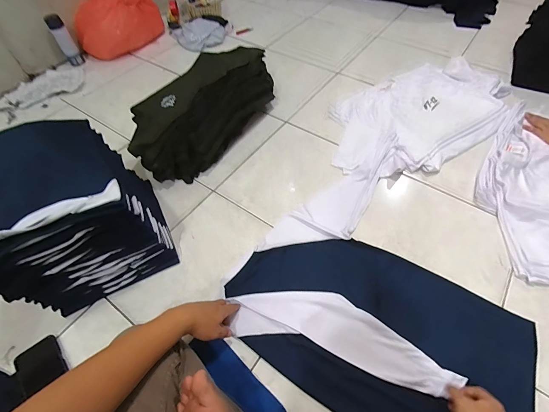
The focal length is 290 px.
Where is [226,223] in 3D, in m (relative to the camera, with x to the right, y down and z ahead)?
(-0.140, 0.050, 0.835)

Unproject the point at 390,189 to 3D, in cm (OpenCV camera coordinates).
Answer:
(36.6, -5.3, 90.9)

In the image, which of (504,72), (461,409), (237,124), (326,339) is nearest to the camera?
(461,409)

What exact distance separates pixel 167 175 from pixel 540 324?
3.478 feet

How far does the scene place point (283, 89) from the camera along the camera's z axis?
4.023 feet

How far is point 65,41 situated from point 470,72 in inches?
79.29

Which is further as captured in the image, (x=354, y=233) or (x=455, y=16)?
(x=455, y=16)

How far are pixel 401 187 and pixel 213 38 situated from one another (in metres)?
1.275

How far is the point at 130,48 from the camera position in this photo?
1.585 meters

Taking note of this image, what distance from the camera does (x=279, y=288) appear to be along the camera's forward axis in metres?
0.724

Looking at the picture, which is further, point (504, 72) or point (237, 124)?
point (504, 72)

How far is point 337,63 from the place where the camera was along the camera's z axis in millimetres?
1380

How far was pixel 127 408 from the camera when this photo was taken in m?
0.429

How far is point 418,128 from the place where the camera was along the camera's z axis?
1016mm

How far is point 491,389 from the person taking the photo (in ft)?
1.965

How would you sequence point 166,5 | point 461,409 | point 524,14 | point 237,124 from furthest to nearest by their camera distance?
point 166,5, point 524,14, point 237,124, point 461,409

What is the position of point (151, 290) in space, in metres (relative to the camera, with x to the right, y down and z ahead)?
(-0.314, 0.215, 0.734)

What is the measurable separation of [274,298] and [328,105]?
79.3cm

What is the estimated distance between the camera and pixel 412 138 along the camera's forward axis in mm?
974

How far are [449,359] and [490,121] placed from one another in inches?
35.56

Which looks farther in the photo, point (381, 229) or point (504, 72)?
point (504, 72)

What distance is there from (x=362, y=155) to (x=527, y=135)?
1.984 ft

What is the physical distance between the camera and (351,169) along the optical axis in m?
0.929
